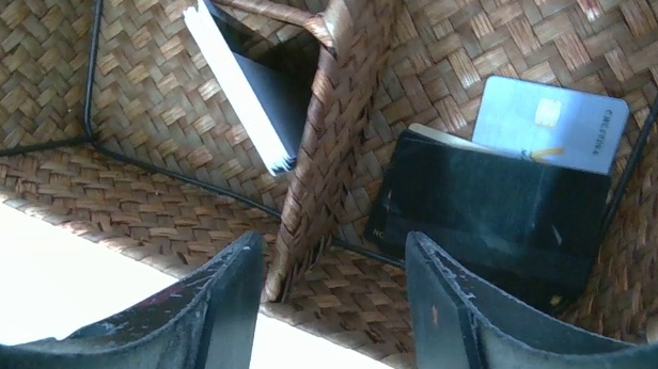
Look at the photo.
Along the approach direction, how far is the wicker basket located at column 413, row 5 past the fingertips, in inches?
3.9 in
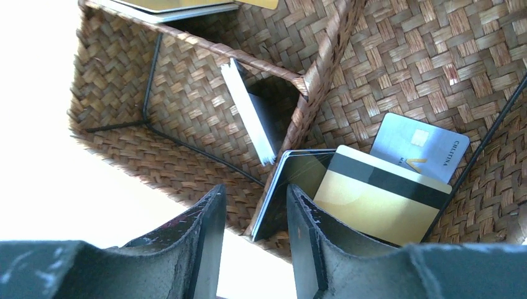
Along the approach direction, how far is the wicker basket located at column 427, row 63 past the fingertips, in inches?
3.0 in
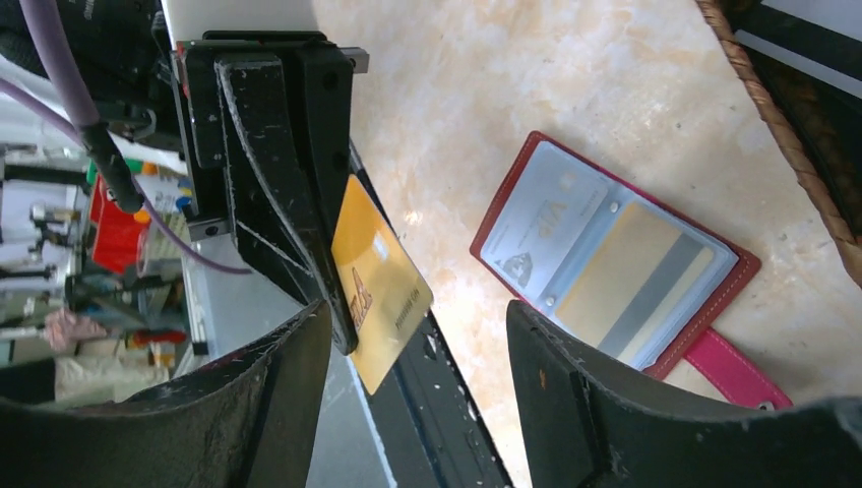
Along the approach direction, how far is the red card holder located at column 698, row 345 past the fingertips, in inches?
1.0 in
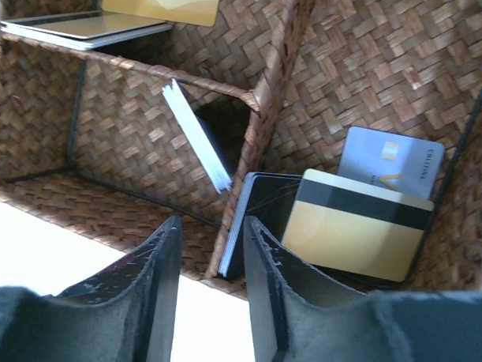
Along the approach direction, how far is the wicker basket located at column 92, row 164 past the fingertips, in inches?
3.9 in
